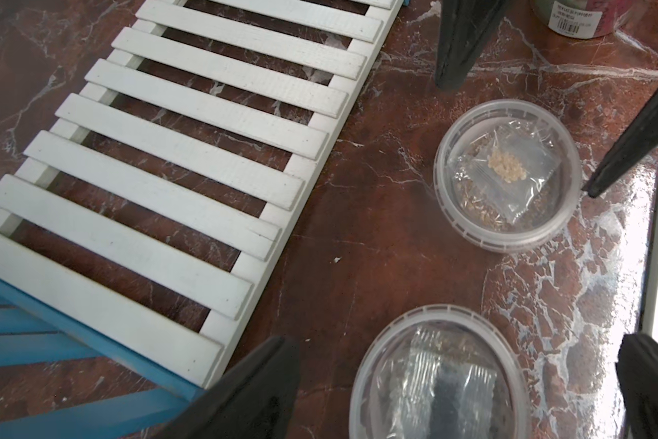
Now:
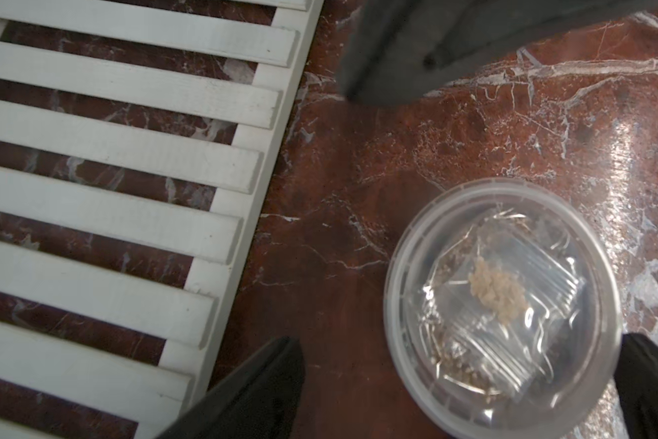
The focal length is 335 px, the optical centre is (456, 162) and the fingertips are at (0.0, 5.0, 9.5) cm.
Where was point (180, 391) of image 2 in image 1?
[272, 235]
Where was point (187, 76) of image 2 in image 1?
[304, 40]
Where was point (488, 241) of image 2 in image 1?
[501, 139]
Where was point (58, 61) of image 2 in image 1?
[219, 22]
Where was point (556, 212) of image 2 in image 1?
[547, 121]
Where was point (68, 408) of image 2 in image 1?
[197, 236]
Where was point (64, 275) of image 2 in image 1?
[206, 153]
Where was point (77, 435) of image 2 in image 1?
[197, 257]
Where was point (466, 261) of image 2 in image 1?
[485, 151]
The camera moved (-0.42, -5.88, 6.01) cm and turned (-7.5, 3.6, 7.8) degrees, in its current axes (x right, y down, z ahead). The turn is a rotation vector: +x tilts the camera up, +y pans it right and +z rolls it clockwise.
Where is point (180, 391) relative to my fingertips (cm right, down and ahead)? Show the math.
Same point in image 1: (272, 235)
Lens distortion: small
Without the rotation = (272, 235) rotated by (7.5, -3.6, -7.8) degrees = (258, 218)
Parallax in y = 218 - 391 = -173 px
Pixels from centre = 218 - 162 = 56 px
Depth = (focal length × move down - pixels from centre × move ahead) / parallax = (335 × (-5.88) - 56 × 6.01) / (-173) = (-1969.8 - 336.56) / (-173) = -2306.36 / (-173) = 13.3 cm
Right of the camera ≈ -11.0 cm
Down from the camera ≈ 8.5 cm
Offset = (right, down, depth) - fingertips = (-11.0, 8.5, 13.3) - (0.0, 5.0, 9.5) = (-11.0, 3.5, 3.8) cm
Between the fingers? no
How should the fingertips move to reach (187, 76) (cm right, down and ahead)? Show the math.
Same point in image 1: (304, 40)
Lens distortion: small, but non-square pixels can throw off triangulation
Depth by eye ≈ 17.2 cm
Right of the camera ≈ -13.9 cm
Down from the camera ≈ -4.2 cm
Offset = (right, down, depth) - fingertips = (-13.9, -4.2, 17.2) - (0.0, 5.0, 9.5) = (-13.9, -9.2, 7.7) cm
Between the fingers? no
